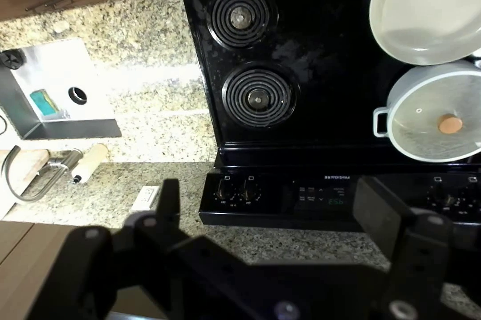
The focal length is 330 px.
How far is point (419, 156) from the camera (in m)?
0.834
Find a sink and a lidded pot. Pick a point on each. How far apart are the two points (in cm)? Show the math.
Sink: at (72, 130), depth ≈ 141.3 cm
Lidded pot: at (420, 124), depth ≈ 83.8 cm
Gap across the image ≈ 112.9 cm
Depth gap = 141.3 - 83.8 = 57.5 cm
Distance = √(gap across the image² + depth gap²) = √(112.9² + 57.5²) = 126.7 cm
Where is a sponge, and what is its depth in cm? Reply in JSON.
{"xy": [42, 102], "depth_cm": 144.6}
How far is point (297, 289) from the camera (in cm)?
8.6
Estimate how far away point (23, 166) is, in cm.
134.2
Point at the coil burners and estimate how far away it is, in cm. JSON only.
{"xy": [258, 97], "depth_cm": 96.8}
